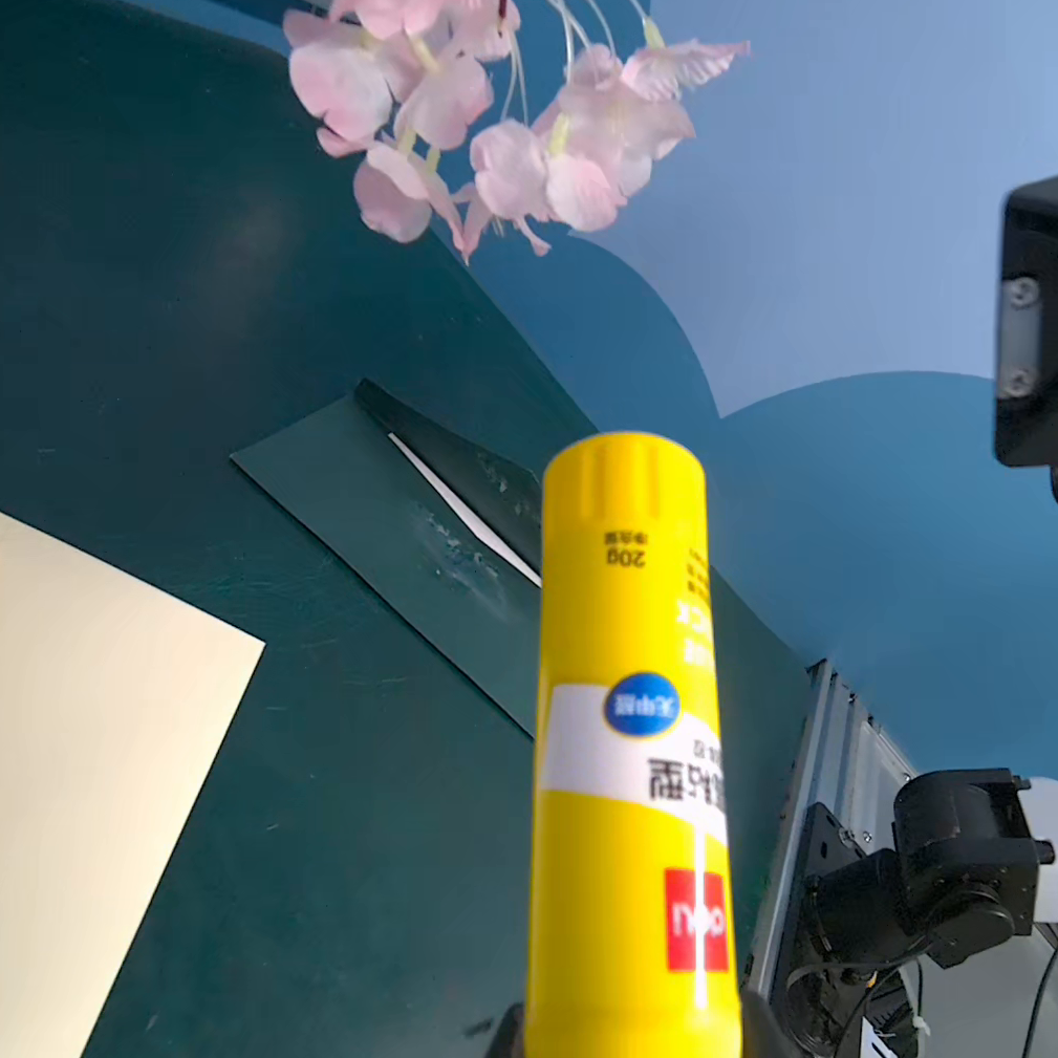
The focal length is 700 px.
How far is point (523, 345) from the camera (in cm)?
61.4
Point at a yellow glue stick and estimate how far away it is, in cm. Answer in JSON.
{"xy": [631, 1013], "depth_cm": 7.8}
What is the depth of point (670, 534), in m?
0.100
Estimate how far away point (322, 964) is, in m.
0.252
